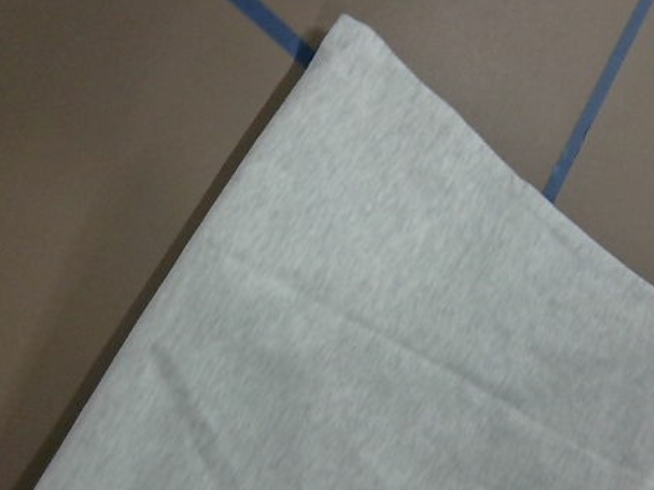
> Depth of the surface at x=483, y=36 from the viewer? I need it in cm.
Measured from the camera, the surface at x=483, y=36 is 36.5 centimetres away.
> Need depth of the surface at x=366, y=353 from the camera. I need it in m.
The range from the camera to the surface at x=366, y=353 is 0.323 metres.
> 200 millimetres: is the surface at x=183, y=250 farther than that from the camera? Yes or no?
Yes
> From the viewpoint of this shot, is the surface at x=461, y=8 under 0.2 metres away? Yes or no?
No
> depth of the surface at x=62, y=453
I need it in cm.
The depth of the surface at x=62, y=453 is 27.0 centimetres.
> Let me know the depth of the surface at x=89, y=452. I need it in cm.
Measured from the camera, the surface at x=89, y=452 is 27.4 centimetres away.
